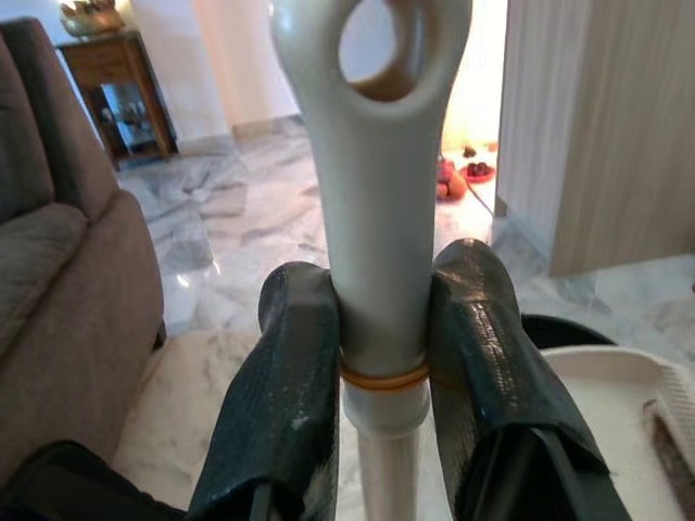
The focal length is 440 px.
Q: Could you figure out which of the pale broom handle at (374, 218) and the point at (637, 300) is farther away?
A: point at (637, 300)
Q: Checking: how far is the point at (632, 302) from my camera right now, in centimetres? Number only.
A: 115.2
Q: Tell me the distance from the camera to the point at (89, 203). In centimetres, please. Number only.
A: 91.9
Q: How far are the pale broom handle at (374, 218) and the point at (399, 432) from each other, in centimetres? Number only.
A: 6.0
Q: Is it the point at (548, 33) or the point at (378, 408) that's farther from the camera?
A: point at (548, 33)
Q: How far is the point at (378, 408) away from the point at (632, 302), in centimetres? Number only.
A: 128.2
